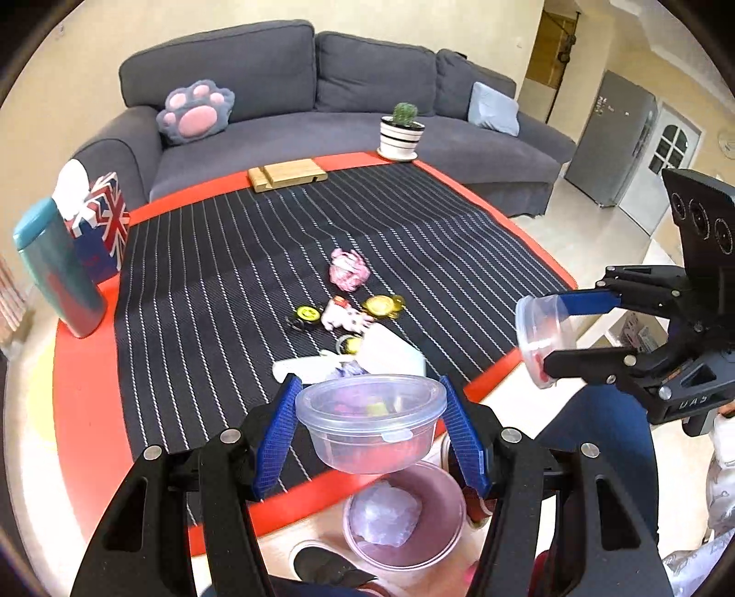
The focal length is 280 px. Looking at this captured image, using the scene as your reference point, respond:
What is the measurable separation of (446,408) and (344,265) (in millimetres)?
197

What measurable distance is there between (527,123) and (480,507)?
200.2cm

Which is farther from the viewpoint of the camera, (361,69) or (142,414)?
(361,69)

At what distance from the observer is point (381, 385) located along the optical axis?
11.4 cm

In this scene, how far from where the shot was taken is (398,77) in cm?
97.2

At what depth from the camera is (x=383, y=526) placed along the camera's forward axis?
0.476 metres

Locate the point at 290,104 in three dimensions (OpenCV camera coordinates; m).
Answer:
(-0.330, -0.849, 0.900)

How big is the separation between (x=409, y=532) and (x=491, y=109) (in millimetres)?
1860

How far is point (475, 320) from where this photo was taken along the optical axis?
0.964ft

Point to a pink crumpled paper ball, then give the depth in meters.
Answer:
(348,270), 0.272 meters

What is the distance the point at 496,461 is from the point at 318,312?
0.721 ft

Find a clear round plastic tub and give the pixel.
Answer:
(371, 424)

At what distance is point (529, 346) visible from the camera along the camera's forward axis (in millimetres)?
136

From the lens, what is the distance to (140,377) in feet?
0.633

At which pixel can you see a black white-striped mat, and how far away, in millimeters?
(220, 256), 302 millimeters

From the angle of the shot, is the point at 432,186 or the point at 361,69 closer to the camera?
the point at 432,186

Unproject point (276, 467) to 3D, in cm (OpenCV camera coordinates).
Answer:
(-3.0, 5.0, 7.7)

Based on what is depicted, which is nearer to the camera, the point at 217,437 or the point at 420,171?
the point at 217,437

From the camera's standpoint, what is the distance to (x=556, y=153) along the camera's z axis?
1.273 meters

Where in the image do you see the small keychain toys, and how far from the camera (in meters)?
(347, 316), 0.254 meters

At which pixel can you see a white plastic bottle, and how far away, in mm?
(391, 351), 213 mm

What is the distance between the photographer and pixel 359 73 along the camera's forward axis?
89.3 centimetres
